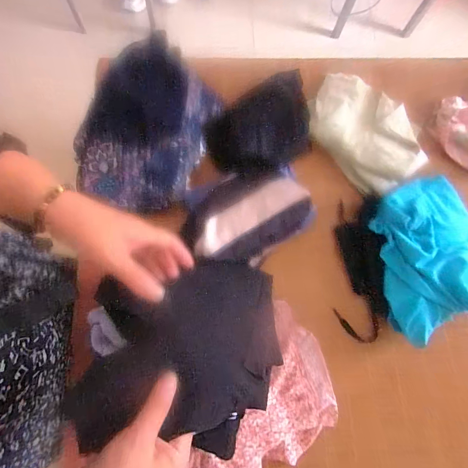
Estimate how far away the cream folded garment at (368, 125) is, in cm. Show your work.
Endpoints: (326, 76), (413, 176)
Actual size ≈ 30.8 cm
Size in pixels = √((413 - 326)² + (176 - 76)²) = 133 px
Focal length ≈ 300 px
Depth = focal length · actual size / size in pixels = 300 · 30.8 / 133 = 69.5 cm
